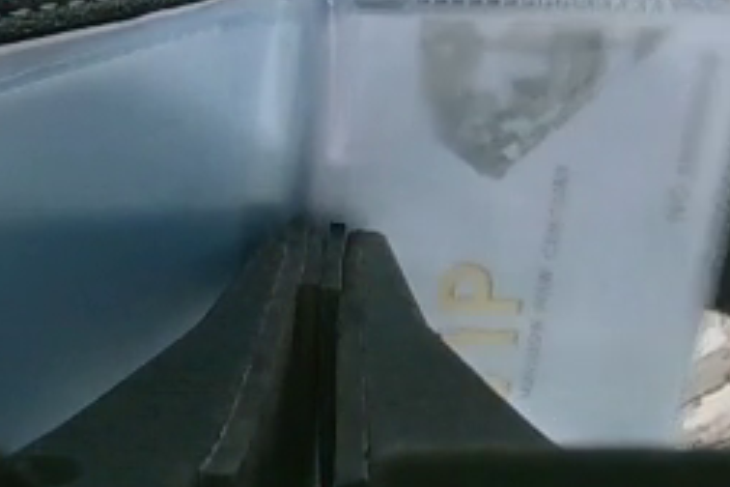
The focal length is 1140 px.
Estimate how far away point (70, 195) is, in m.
0.12
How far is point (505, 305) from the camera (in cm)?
15.8
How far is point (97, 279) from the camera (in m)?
0.13
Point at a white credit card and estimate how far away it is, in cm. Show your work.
Pixel: (546, 146)
Edges: (315, 192), (725, 228)
Size in pixels = √((725 - 315)² + (228 - 192)²) = 412 px
Actual size ≈ 5.6 cm
Distance from the camera = focal length × actual size / size in pixels = 1140 × 5.6 / 412 = 15.5 cm
